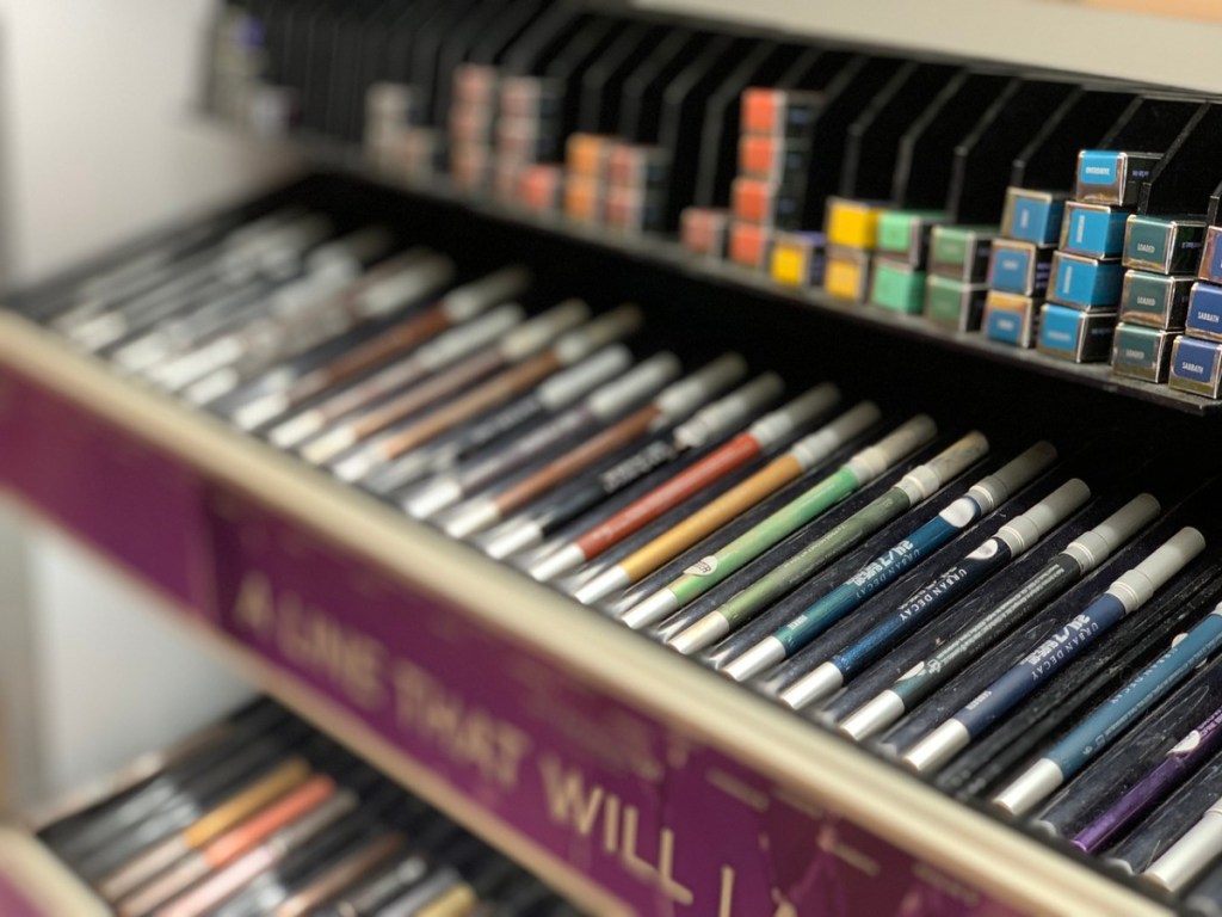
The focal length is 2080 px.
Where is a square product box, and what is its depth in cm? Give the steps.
Location: (1164, 244)
Edge pixels: (1124, 242), (1203, 245)
Span in pixels = sqrt((1203 - 1124)^2 + (245 - 242)^2) = 79 px
Physical span ≈ 2.2 cm
Distance = focal length * physical span / span in pixels = 2080 * 2.2 / 79 = 57.9 cm
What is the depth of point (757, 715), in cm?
58.1
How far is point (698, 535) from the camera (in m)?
0.667
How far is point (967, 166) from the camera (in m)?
0.645
